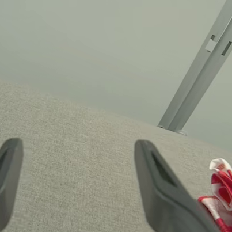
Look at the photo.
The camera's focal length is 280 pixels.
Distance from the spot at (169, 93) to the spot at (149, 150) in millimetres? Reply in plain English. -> They're about 692mm apart.
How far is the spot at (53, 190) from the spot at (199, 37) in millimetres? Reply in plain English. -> approx 585mm
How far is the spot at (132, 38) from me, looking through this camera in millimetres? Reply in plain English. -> Close to 701mm.
